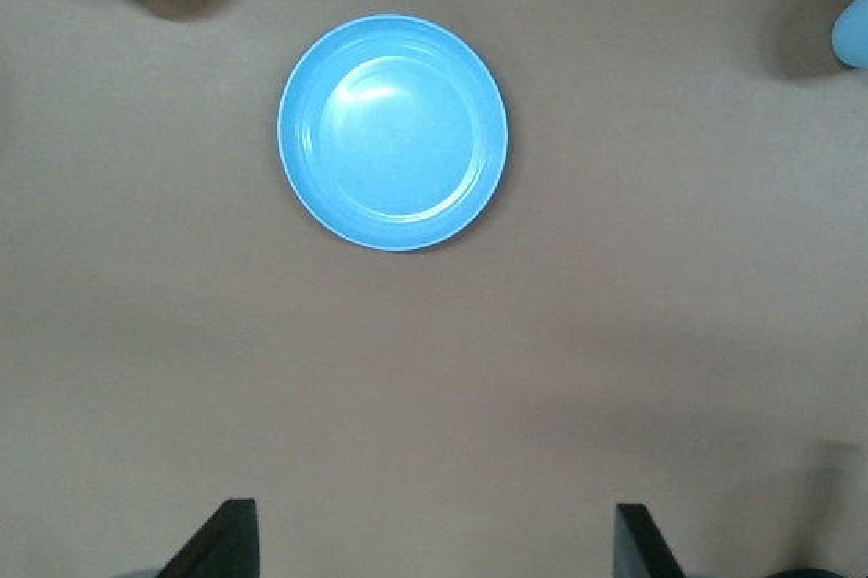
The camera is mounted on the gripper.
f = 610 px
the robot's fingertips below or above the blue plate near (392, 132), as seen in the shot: Below.
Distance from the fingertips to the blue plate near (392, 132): 43.6 centimetres.
